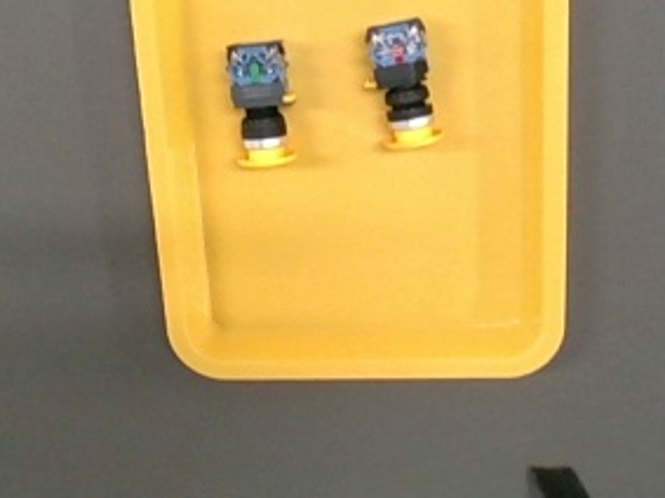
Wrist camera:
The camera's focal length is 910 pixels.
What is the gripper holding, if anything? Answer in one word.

Nothing

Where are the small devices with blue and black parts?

They are lying next to each other in the yellow tray.

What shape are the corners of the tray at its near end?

Rounded

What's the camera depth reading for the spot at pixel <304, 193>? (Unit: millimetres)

611

